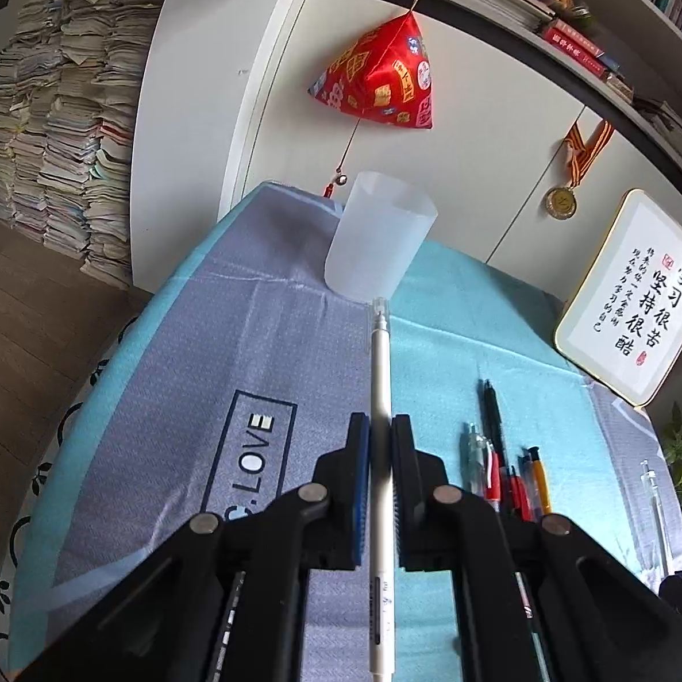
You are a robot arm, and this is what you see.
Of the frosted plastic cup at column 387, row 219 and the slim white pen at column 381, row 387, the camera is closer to the slim white pen.
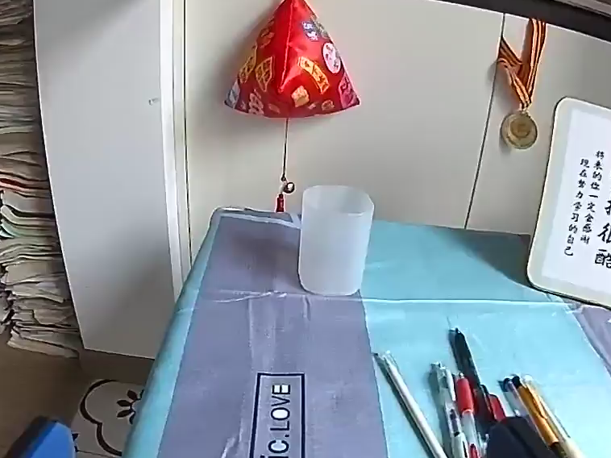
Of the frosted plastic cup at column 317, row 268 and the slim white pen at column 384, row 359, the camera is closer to the slim white pen.
